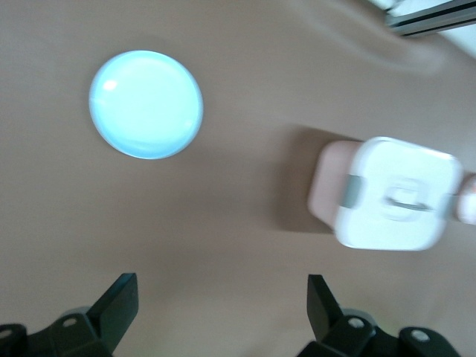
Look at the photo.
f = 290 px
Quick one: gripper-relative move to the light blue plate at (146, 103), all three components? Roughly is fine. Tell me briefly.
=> Looks like 159mm to the left, 170mm up and 367mm forward.
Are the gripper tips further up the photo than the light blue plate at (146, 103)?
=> No.
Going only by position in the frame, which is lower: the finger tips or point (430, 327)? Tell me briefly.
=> In the frame, point (430, 327) appears lower than the finger tips.
